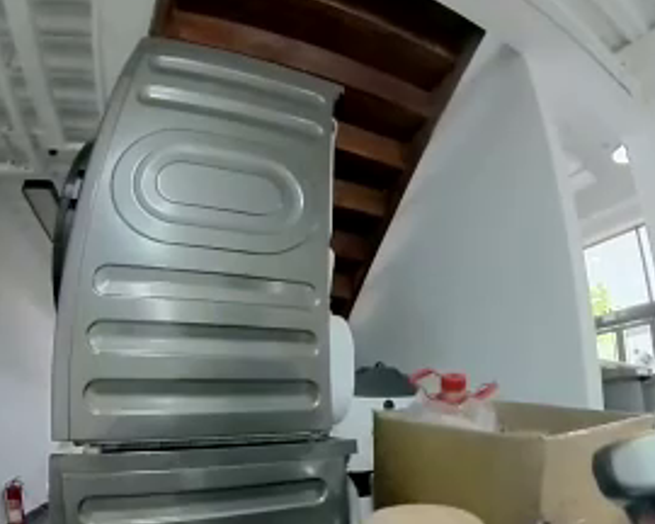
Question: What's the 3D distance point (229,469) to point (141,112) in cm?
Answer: 68.5 cm

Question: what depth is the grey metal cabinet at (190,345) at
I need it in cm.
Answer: 61.1 cm

